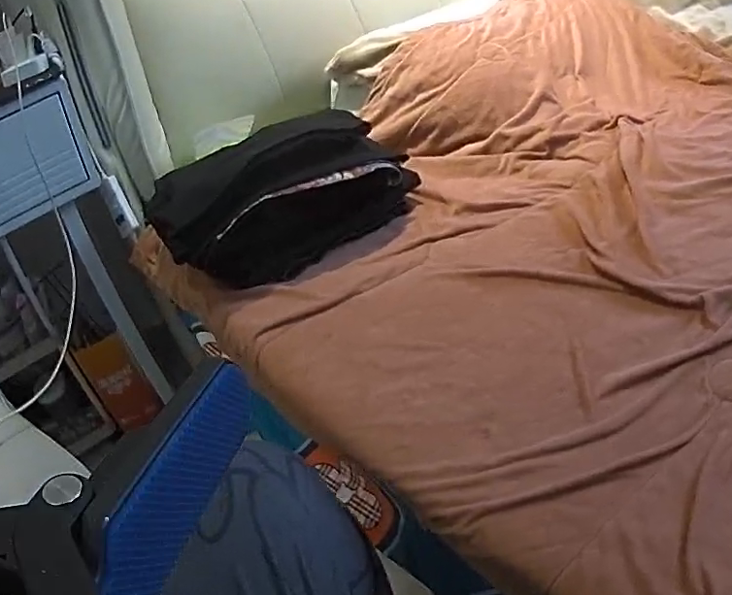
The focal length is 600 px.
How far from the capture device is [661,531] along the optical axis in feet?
1.197

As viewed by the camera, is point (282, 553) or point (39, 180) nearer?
point (282, 553)

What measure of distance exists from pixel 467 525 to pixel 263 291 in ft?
1.325

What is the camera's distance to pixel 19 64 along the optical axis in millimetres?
885

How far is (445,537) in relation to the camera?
45.5 cm

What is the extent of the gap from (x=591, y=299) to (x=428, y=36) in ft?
2.023

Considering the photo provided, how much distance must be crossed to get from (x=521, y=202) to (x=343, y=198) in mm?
234

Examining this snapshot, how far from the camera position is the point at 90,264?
2.987 feet

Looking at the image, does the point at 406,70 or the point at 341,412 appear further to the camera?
the point at 406,70

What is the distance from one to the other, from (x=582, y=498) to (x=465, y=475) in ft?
0.311

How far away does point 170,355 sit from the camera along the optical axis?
1.317 meters

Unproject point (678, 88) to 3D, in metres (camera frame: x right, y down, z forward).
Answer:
(0.549, -0.364, 0.924)

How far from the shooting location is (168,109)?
1.020 meters

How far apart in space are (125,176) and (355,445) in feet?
2.330

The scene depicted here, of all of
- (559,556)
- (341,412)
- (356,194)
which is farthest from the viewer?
(356,194)

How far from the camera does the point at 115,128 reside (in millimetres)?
963

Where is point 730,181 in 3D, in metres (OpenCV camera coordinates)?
(0.458, -0.136, 0.655)

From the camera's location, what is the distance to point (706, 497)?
36.9 cm

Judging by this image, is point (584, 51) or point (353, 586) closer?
point (353, 586)

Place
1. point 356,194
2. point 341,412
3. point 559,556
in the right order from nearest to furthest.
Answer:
point 559,556, point 341,412, point 356,194

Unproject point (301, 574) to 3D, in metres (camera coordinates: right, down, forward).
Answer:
(-0.054, 0.198, 0.400)

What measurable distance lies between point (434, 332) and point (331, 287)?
0.531 feet

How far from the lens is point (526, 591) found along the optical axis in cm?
39.5
